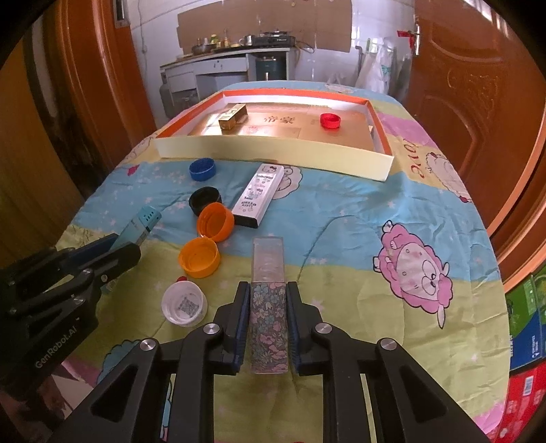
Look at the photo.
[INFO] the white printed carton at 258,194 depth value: 18.4 cm.
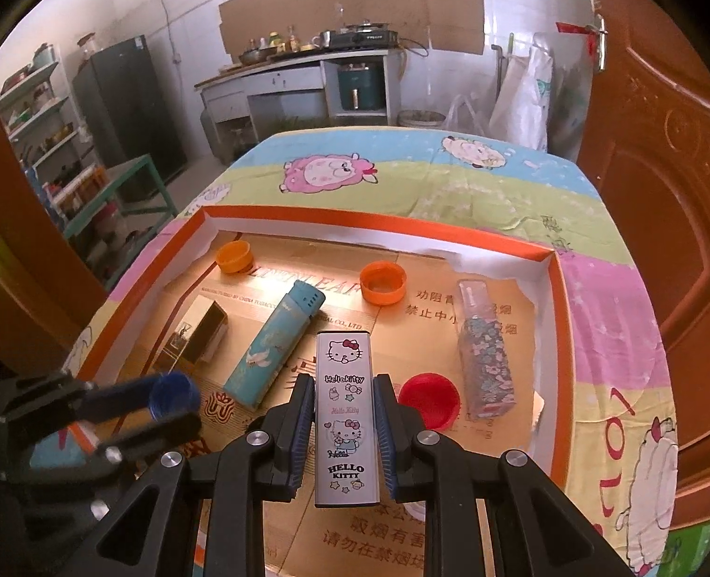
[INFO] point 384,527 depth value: 10.1 cm.
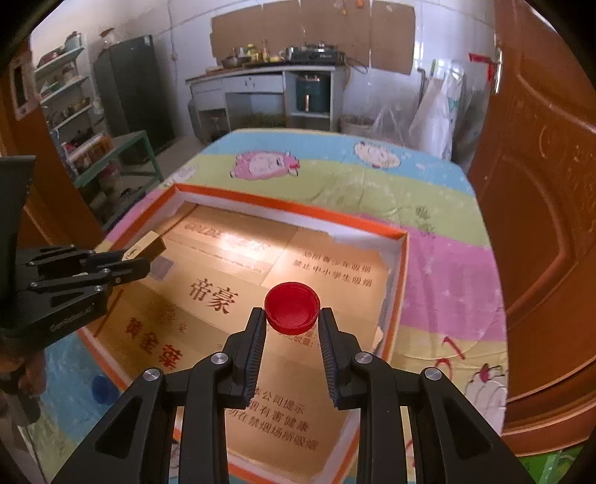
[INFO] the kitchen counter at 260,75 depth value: 120.1 cm.
